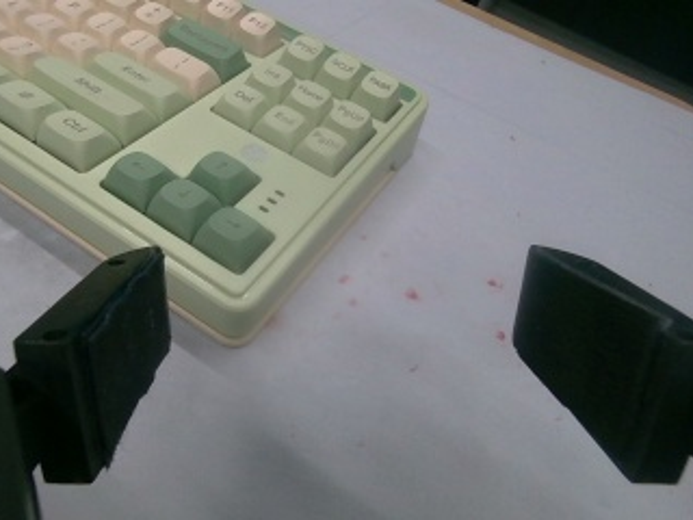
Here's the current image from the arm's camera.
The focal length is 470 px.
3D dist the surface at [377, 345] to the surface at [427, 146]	134 mm
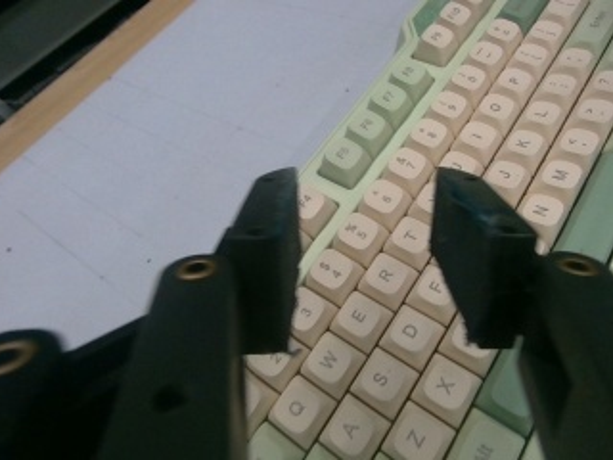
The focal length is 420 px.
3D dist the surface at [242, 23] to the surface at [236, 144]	133 mm
